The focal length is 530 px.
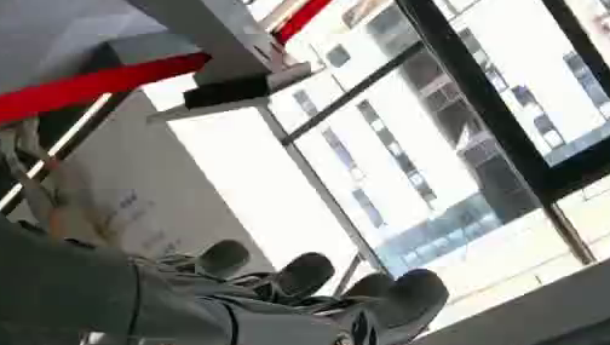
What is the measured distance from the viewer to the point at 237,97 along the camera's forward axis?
116.1 cm

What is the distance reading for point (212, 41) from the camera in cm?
118.5

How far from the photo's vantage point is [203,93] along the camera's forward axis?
1225 millimetres

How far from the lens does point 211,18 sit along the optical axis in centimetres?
116.7

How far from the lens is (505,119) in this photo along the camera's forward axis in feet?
10.380
